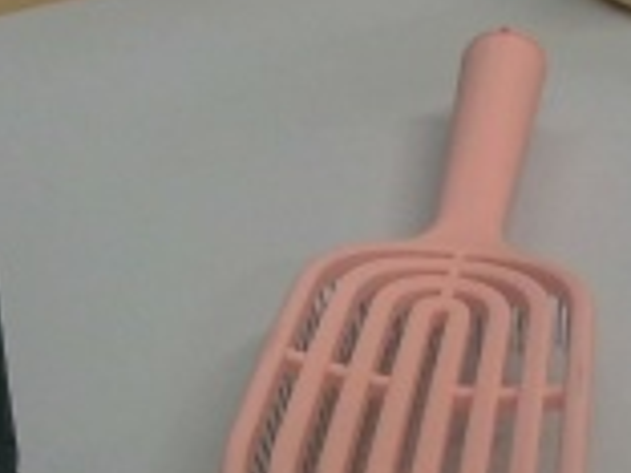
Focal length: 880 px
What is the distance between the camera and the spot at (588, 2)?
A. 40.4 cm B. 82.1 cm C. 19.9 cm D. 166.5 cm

A

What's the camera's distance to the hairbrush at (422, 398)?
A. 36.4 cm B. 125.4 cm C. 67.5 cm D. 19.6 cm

D

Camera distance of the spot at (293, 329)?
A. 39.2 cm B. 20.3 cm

B

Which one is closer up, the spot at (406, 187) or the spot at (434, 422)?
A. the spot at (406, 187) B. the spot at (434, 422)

B

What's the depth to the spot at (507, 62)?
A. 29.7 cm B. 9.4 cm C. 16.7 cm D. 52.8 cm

A

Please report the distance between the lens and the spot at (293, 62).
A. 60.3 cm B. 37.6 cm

B

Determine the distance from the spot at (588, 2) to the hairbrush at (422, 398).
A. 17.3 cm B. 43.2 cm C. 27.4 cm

C

